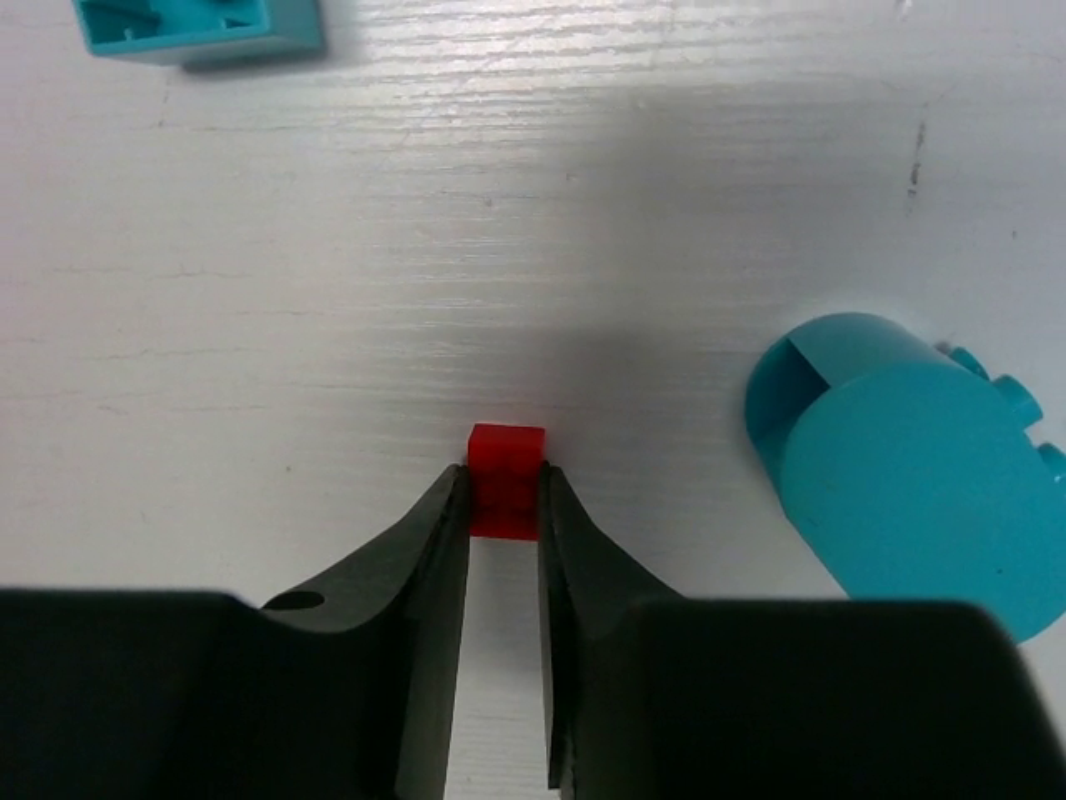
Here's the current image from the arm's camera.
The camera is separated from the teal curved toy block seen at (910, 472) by 10.8 centimetres.
